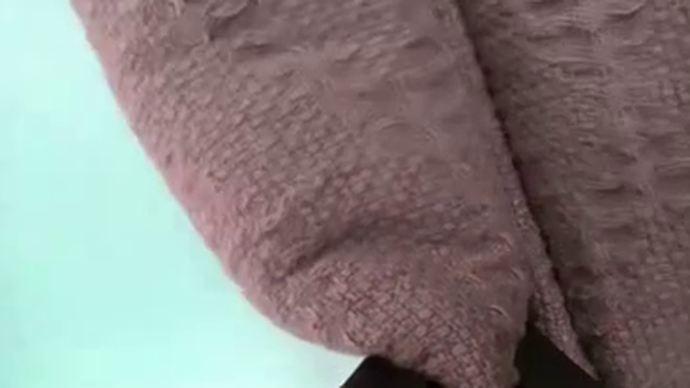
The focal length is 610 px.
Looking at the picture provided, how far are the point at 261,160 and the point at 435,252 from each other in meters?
0.031

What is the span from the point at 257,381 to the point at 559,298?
0.319 feet

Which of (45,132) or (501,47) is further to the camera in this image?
(45,132)

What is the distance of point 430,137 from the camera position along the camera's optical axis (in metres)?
0.098

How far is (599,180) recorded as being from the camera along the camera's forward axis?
108 millimetres

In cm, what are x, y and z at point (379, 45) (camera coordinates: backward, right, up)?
(-10.1, 0.6, 2.4)

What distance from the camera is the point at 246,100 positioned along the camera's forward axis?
10.0 centimetres

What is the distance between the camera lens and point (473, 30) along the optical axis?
0.380 ft

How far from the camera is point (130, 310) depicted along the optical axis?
0.209 metres

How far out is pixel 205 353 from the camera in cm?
18.8

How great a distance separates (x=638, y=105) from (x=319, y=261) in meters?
0.061

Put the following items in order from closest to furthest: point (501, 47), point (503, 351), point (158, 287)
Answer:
point (503, 351) → point (501, 47) → point (158, 287)

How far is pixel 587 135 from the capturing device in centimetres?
10.8

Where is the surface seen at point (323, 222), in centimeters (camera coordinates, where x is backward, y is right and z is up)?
(-9.4, -0.3, -0.4)

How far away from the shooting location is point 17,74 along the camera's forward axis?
220mm

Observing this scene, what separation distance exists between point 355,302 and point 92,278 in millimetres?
157

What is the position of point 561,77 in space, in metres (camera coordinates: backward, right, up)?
(-0.108, 0.039, 0.021)

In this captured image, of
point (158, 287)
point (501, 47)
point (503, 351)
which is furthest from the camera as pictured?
point (158, 287)

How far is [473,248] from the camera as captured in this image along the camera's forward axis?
9.4 cm

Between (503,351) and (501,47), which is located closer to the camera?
(503,351)

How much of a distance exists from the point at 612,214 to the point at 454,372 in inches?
1.87

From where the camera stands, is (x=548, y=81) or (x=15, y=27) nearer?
(x=548, y=81)
